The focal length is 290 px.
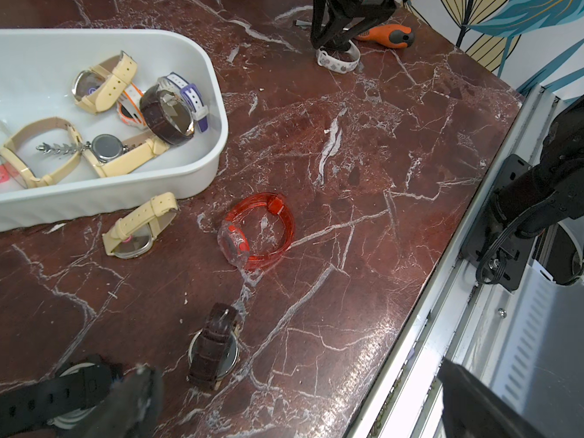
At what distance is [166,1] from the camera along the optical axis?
1.356 feet

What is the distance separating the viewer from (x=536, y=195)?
30.8 centimetres

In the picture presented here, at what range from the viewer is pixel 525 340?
30.9cm

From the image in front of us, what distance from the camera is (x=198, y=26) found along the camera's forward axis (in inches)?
15.96

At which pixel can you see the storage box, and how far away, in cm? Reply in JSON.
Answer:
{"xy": [64, 206], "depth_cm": 24.2}

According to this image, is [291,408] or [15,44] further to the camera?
[15,44]

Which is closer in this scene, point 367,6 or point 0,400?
point 0,400

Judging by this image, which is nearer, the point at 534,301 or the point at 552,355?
the point at 552,355

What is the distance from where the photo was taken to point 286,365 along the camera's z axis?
0.26m

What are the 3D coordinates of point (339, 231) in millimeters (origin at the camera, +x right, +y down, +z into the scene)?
(53, 13, 321)

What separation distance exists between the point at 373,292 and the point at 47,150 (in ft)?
1.12

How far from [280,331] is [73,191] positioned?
0.20 meters

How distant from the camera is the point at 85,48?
0.947 feet

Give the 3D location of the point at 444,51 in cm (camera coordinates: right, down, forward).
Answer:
(27.5, -28.3, 51.0)

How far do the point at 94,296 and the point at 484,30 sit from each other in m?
0.71

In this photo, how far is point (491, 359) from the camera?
0.958 ft

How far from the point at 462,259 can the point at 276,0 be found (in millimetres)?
460

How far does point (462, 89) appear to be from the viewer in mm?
473
